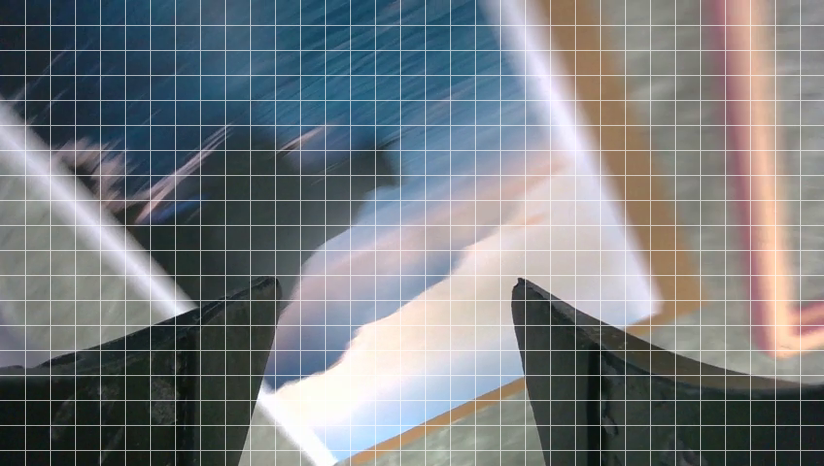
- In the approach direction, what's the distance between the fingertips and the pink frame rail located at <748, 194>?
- 11.5 centimeters
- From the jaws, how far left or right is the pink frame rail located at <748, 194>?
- right 22.7 centimeters
